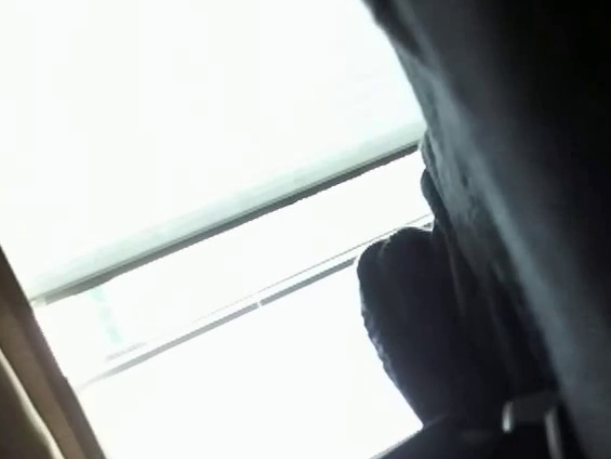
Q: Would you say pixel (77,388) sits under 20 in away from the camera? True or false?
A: False
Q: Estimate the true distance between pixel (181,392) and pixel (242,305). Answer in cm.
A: 16.3 cm
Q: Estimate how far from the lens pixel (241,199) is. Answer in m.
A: 1.130 m
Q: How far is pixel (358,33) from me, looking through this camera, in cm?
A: 111.6 cm
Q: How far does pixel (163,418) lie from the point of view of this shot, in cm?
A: 124.0 cm
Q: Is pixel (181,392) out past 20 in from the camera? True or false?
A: True
